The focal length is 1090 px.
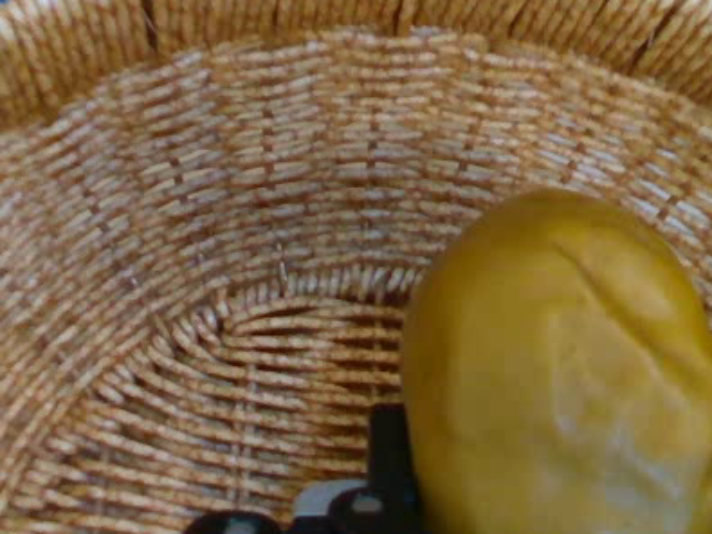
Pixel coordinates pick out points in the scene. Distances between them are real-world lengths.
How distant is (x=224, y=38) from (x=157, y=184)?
4.0cm

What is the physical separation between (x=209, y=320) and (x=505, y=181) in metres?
0.074

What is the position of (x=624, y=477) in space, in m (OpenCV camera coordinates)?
(0.035, 0.027, 0.142)

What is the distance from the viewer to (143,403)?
0.243m

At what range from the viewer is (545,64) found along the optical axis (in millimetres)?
221

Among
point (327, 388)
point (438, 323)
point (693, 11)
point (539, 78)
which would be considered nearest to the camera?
point (438, 323)

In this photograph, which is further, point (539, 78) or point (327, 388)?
point (327, 388)

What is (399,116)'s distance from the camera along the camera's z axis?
0.237 meters

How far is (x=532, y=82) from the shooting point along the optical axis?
22.6cm

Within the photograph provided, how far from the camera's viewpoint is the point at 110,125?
22.0 cm

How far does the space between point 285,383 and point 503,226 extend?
9.5 centimetres

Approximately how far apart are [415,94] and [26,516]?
12.3cm

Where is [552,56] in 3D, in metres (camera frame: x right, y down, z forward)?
(0.039, -0.042, 0.219)

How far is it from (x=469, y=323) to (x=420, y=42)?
0.281 ft

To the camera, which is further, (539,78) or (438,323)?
(539,78)

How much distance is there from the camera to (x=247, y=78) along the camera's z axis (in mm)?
223

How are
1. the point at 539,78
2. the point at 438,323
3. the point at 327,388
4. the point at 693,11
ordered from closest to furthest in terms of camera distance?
the point at 438,323, the point at 693,11, the point at 539,78, the point at 327,388

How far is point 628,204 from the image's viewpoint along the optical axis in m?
0.240

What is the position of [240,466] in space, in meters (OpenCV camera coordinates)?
(-0.025, 0.044, 0.239)

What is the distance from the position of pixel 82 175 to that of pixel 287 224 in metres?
0.049

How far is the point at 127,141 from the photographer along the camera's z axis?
225mm

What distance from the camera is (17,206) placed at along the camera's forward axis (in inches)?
8.69
